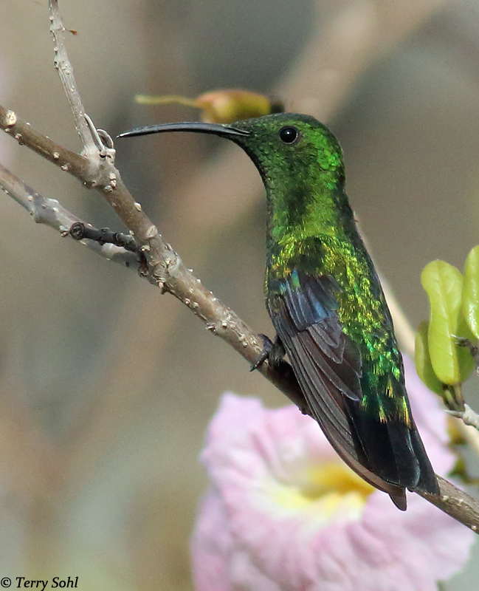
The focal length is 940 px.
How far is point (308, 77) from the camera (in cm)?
27.3
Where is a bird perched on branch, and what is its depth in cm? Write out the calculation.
Location: (330, 302)
Edge pixels: (265, 116), (404, 509)
Size in the image = sqrt((404 - 265)^2 + (509 - 116)^2) = 417 px
Actual size: about 9.0 cm
Distance from the camera = focal length * actual size / size in the image = 940 * 9.0 / 417 = 20.3 cm
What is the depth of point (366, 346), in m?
0.201
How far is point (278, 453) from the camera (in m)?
0.264
